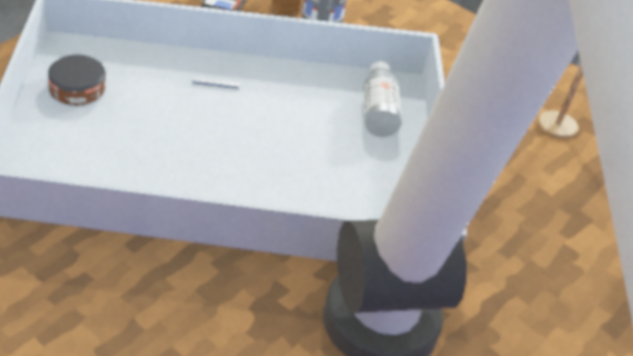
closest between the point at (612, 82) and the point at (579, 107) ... The point at (612, 82)
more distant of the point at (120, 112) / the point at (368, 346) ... The point at (120, 112)
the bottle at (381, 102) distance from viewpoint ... 1.313 m
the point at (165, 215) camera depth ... 1.112 m
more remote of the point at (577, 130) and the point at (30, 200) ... The point at (577, 130)
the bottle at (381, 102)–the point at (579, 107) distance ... 0.329 m
